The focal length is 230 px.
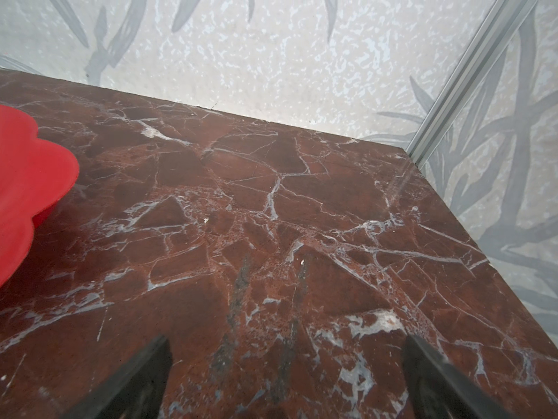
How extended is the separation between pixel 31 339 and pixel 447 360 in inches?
11.57

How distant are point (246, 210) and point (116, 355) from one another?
0.503ft

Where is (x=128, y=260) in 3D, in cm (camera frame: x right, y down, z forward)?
(-12.0, 3.8, 19.1)

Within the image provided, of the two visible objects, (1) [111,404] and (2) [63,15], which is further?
(2) [63,15]

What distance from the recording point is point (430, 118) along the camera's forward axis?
446 millimetres

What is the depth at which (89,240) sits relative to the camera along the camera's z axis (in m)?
0.196

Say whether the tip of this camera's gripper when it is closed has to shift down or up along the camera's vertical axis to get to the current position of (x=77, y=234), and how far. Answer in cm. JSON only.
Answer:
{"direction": "up", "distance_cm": 3.2}

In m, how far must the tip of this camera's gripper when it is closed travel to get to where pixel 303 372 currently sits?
0.089

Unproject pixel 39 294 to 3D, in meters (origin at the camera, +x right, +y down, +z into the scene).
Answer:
(-0.162, 0.054, 0.162)

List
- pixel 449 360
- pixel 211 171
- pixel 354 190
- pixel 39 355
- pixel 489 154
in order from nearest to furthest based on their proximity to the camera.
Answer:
pixel 39 355 → pixel 449 360 → pixel 211 171 → pixel 354 190 → pixel 489 154

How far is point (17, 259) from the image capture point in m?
0.124

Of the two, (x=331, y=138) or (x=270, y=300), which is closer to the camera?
(x=270, y=300)

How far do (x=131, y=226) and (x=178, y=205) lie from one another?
0.147 ft

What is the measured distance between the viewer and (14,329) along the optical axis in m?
0.146

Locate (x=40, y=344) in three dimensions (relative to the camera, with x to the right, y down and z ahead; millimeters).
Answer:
(-143, 76, 144)

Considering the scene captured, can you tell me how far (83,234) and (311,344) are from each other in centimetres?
20.3

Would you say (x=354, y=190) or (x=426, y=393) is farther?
(x=354, y=190)

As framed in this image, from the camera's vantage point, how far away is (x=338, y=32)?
0.371 metres

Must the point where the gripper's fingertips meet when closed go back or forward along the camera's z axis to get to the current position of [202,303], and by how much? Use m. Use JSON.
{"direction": "forward", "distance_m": 0.086}

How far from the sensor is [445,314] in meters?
0.220

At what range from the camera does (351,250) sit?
250 millimetres

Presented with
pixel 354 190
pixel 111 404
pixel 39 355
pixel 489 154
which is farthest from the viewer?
pixel 489 154

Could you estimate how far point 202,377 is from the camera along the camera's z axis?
0.489ft

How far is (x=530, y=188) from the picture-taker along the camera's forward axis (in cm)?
30.3

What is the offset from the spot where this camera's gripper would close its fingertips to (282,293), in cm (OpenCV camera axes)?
(0.2, 1.6, 10.6)

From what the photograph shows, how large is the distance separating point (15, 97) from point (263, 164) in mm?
327

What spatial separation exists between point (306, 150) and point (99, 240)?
28.6 centimetres
